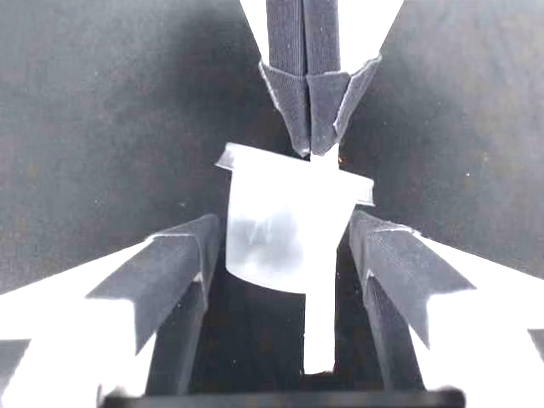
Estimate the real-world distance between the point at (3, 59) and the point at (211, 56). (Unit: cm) 7.1 cm
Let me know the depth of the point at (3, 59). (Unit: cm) 18.5 cm
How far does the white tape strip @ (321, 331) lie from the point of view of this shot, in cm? 16.4 cm
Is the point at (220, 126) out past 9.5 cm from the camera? yep
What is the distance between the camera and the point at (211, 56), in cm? 18.7 cm
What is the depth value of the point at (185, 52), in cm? 18.7 cm
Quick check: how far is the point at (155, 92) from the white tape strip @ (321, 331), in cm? 9.6 cm
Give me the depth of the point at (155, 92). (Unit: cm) 18.3 cm
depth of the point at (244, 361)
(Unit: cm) 16.1 cm
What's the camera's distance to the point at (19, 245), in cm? 16.9 cm
